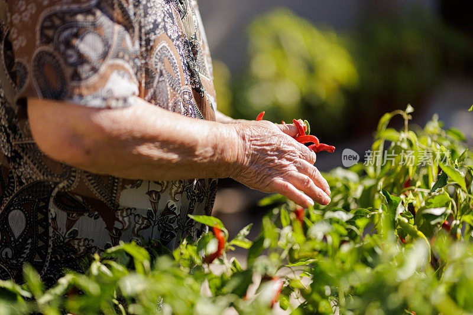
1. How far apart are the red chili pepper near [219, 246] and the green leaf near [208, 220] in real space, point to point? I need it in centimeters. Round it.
8 centimeters
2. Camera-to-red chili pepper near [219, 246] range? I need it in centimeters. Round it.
103 centimeters
